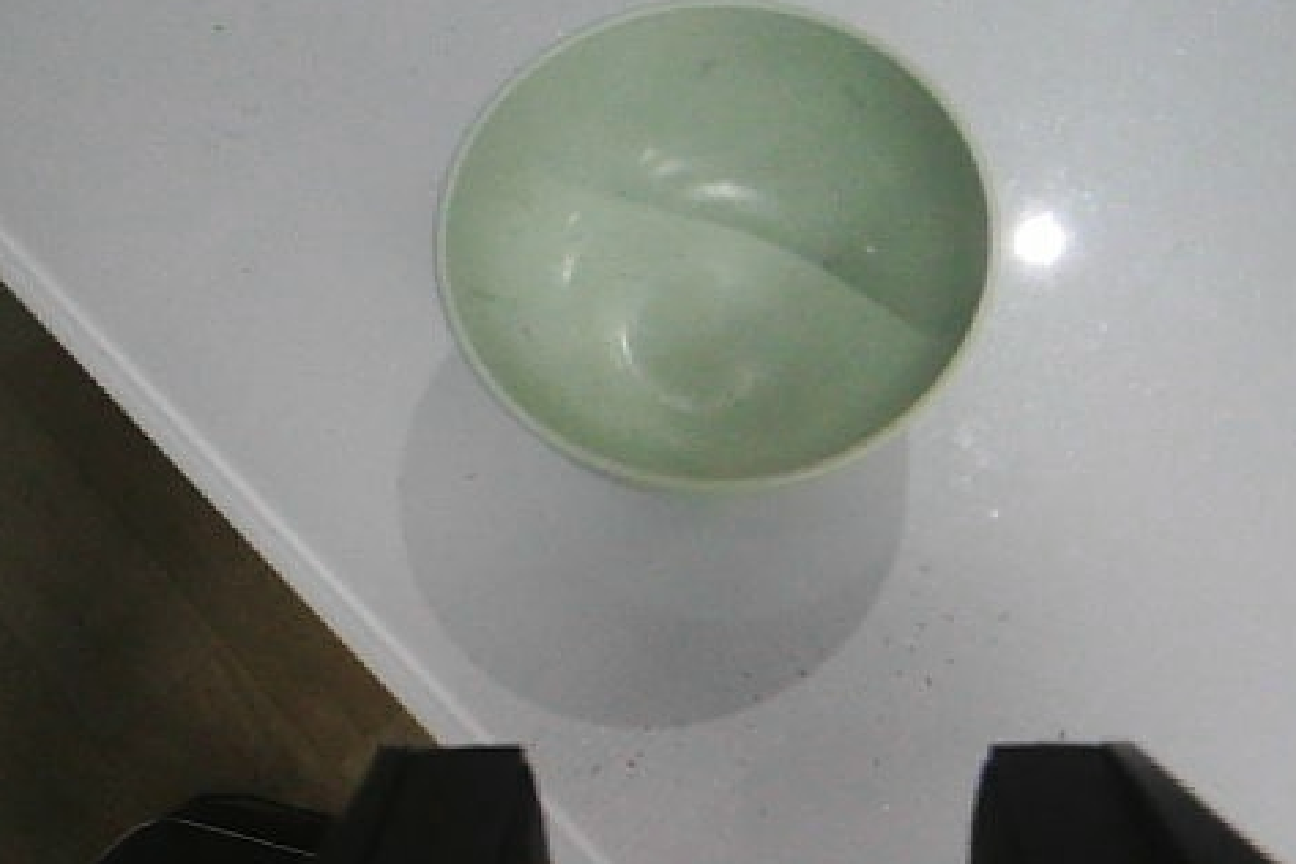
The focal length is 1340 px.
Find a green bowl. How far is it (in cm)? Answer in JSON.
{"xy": [714, 222], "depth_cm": 36.7}
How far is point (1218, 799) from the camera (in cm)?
33.6
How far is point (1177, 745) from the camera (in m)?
0.341
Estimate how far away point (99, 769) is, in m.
1.176
